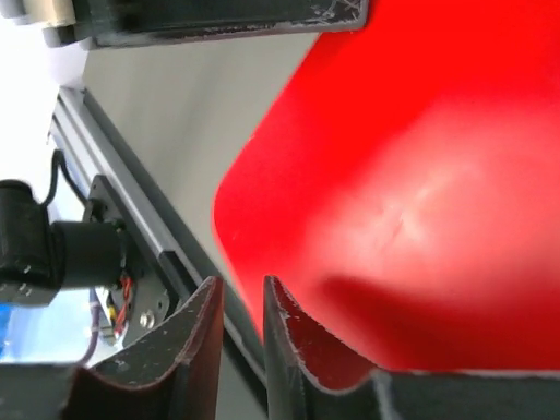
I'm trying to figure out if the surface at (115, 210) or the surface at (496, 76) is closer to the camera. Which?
surface at (496, 76)
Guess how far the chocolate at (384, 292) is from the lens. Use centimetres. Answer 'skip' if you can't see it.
skip
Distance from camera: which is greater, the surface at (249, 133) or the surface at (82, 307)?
surface at (82, 307)
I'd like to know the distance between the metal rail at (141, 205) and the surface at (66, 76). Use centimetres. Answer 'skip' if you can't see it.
30.9
